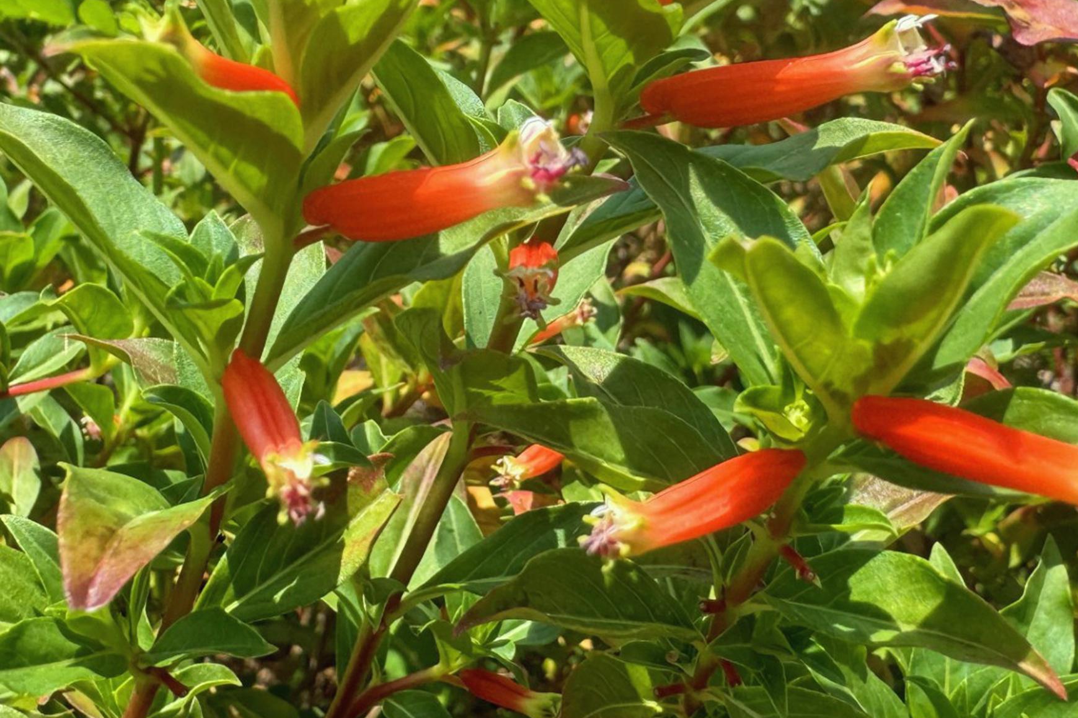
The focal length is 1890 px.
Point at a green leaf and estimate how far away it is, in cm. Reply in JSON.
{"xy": [409, 266], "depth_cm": 16.1}
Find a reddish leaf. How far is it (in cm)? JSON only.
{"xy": [1061, 21], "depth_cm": 24.3}
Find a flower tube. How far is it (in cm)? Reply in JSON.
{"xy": [1009, 455], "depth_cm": 14.9}
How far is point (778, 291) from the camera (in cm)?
14.8
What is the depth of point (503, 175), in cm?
15.6
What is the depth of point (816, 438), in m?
0.16
